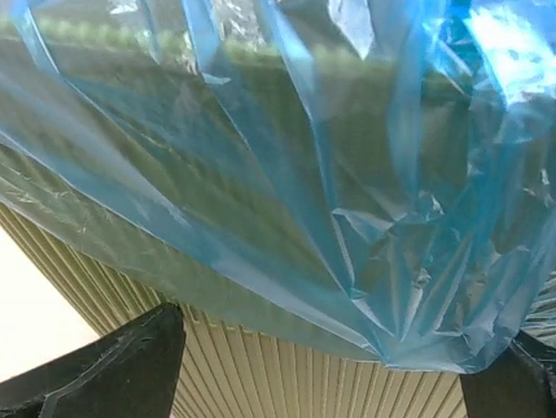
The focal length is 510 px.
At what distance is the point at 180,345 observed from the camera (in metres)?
0.146

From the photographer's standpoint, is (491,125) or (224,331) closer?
(491,125)

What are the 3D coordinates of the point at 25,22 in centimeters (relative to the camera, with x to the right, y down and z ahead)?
(-3.7, -2.7, 7.9)

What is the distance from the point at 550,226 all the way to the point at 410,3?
3.8 centimetres

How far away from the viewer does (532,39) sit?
0.209 ft

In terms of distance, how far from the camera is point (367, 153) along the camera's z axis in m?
0.069

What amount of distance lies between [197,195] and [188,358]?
10.3cm

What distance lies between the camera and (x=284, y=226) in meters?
0.084

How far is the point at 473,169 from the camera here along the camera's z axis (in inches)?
2.62

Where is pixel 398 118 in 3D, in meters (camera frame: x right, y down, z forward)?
(0.015, -0.011, 0.065)

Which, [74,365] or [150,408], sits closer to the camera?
[74,365]

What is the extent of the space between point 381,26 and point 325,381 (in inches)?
4.93

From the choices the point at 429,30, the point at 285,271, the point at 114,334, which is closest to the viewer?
the point at 429,30

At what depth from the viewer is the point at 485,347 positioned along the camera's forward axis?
96 millimetres

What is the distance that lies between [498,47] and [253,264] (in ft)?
0.178

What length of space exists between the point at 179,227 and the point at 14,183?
0.145 feet

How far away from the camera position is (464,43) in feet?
0.203

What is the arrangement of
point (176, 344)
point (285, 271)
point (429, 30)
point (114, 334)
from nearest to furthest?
1. point (429, 30)
2. point (285, 271)
3. point (114, 334)
4. point (176, 344)

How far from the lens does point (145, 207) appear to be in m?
0.094

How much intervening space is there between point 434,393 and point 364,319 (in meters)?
0.081

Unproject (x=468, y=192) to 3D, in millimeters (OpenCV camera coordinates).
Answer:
(27, -2, 69)

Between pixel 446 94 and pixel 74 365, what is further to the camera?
pixel 74 365

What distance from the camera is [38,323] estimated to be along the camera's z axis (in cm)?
38.2
